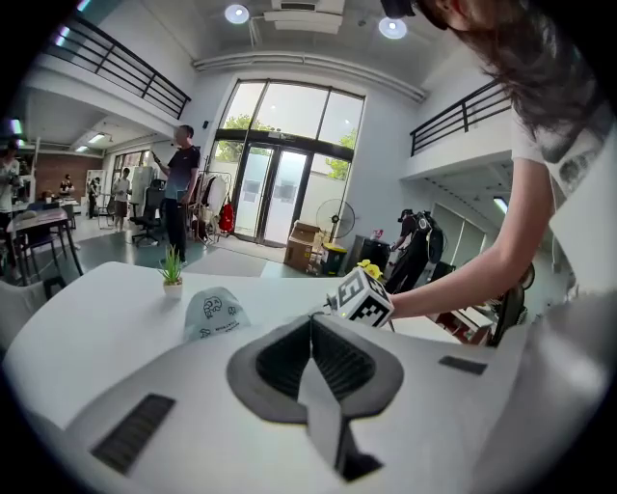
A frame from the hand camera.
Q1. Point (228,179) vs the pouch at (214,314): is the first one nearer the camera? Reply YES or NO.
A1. NO

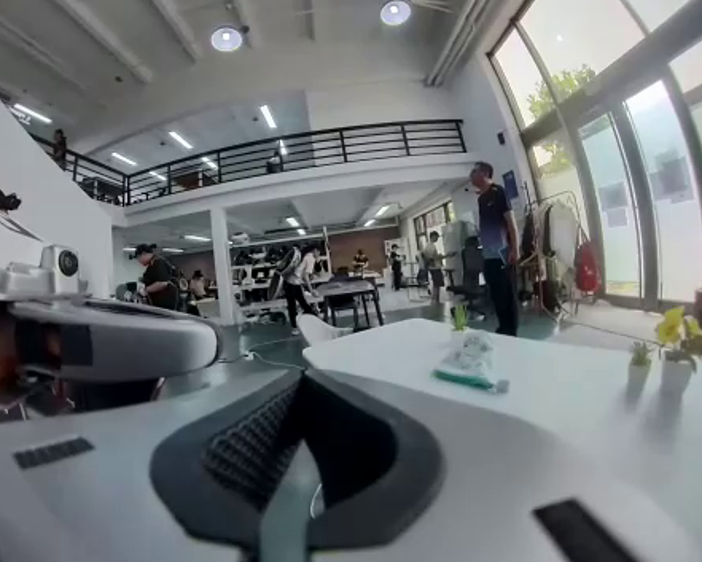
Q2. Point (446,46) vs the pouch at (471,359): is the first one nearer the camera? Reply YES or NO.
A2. NO

